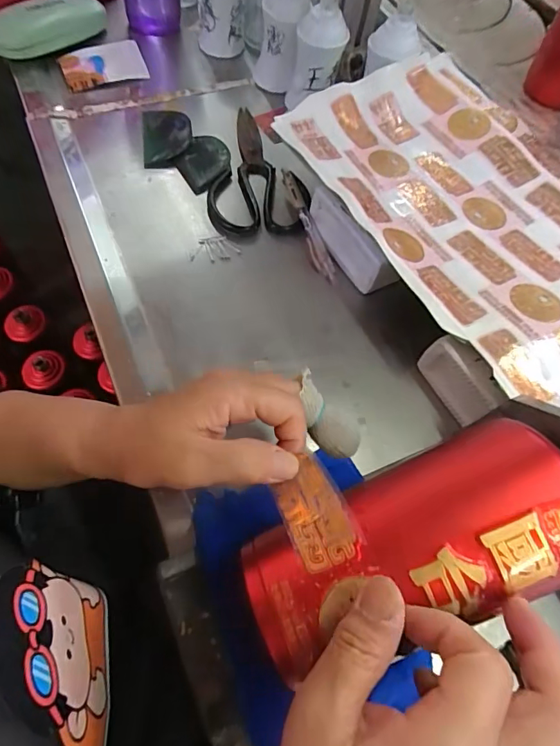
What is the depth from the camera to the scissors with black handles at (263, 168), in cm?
49.5
